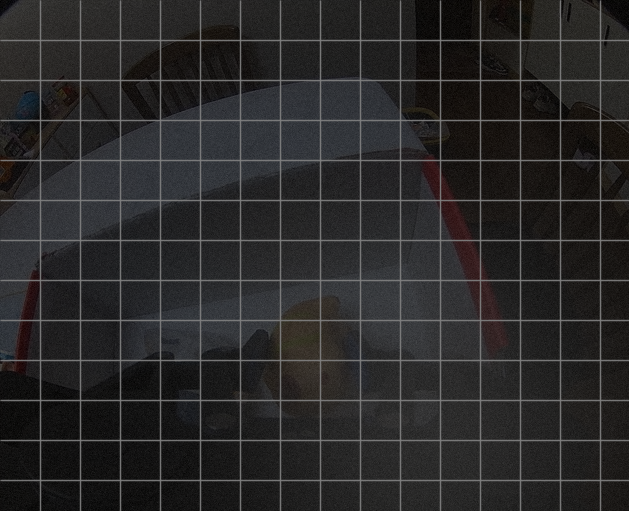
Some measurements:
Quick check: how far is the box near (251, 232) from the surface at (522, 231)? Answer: Roughly 64.0 cm
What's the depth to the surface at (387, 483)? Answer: Roughly 3.9 cm
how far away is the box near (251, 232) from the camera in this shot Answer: Roughly 16.3 cm
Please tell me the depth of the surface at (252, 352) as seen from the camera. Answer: Roughly 11.2 cm
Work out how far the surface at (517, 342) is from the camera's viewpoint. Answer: Roughly 42.4 cm
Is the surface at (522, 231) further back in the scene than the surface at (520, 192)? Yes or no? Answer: No
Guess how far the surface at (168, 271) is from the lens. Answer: Roughly 18.3 cm
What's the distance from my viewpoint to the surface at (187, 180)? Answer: Roughly 31.4 cm
